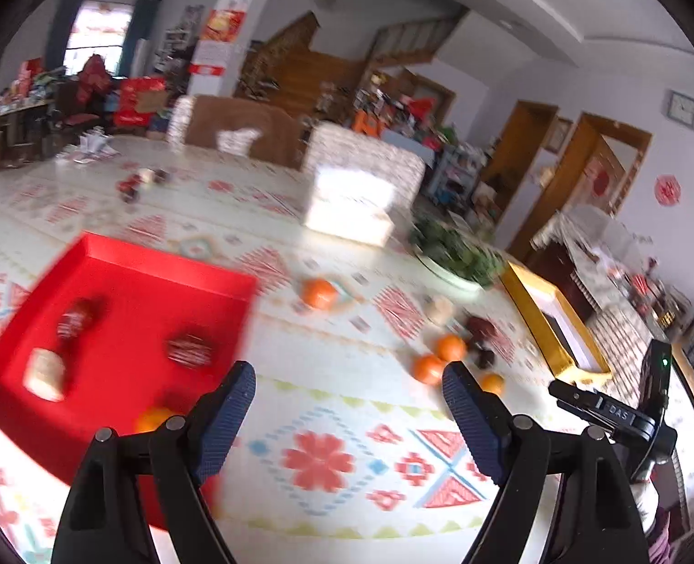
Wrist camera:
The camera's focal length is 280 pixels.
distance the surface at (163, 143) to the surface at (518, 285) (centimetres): 96.1
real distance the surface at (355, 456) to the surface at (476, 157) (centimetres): 416.0
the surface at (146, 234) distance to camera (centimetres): 30.2
